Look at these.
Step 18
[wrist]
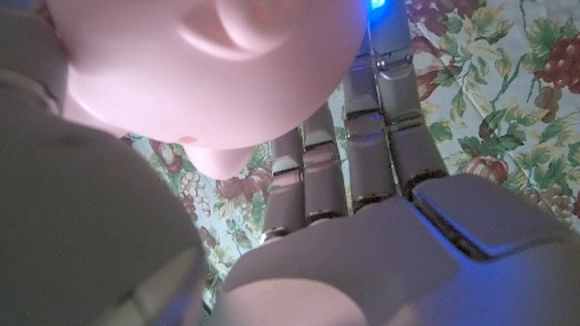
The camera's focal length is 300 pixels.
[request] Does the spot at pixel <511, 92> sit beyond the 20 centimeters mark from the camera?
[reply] Yes
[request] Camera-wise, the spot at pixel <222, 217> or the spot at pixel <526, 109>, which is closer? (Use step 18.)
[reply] spot at pixel <526, 109>
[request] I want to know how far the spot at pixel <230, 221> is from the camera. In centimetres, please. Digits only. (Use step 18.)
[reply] 61.4
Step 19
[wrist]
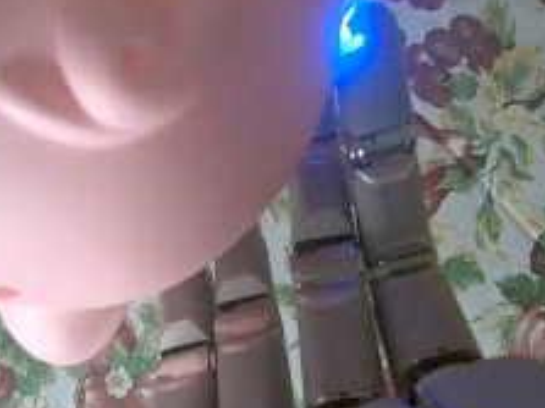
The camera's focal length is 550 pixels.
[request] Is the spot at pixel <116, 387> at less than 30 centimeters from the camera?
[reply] No
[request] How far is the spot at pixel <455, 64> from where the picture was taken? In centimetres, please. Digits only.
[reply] 50.3
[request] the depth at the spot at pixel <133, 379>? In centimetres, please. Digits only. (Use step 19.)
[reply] 55.0
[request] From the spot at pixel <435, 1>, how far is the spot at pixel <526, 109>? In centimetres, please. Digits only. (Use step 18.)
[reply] 19.9
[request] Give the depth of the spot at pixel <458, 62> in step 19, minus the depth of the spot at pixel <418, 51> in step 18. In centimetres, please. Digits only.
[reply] 6.9
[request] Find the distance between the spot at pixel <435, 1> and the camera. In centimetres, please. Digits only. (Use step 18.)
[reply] 41.1
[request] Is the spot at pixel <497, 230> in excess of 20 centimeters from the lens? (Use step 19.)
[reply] Yes
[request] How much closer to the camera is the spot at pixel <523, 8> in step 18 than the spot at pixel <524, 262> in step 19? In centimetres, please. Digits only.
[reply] 11.3
